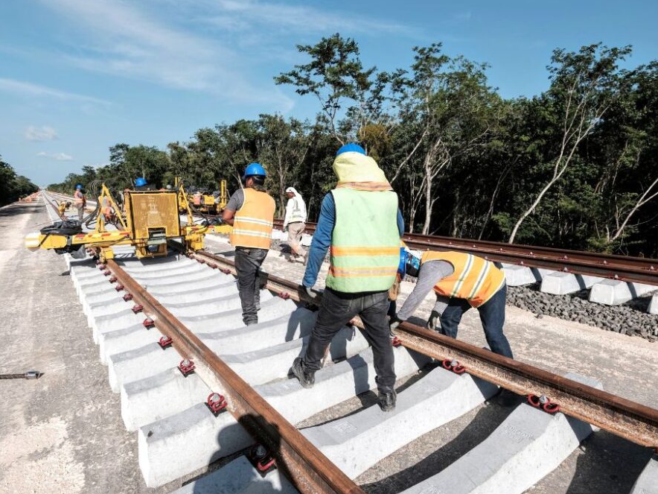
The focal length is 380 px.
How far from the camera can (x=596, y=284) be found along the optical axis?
531 cm

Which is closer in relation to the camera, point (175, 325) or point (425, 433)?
point (425, 433)

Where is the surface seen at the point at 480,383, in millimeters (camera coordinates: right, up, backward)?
(1145, -1031, -2855)

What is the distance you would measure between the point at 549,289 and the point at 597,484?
4.12 m

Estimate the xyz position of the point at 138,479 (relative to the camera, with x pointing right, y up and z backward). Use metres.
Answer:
(-1.10, -1.33, -2.15)

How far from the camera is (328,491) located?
1.60 meters

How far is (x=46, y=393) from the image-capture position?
10.4ft

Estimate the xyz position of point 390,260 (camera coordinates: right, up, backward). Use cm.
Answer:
(38, -8, -233)

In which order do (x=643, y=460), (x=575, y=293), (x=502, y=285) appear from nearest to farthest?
(x=643, y=460) < (x=502, y=285) < (x=575, y=293)

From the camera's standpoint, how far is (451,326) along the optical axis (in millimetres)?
3396

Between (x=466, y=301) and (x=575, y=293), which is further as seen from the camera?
(x=575, y=293)

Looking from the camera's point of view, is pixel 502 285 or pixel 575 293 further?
pixel 575 293

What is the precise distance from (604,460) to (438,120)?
18.8 metres

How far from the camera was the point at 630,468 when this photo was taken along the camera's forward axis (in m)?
2.21

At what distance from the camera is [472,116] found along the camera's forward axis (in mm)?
18770

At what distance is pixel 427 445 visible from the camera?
2410 mm

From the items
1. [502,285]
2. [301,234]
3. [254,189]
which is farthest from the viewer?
[301,234]

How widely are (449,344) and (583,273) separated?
169 inches

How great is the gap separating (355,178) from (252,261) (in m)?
2.04

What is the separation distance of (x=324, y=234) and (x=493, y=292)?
160 centimetres

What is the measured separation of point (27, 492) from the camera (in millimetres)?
2095

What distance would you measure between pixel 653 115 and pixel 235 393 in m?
22.5

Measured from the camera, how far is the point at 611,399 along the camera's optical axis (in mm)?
2196
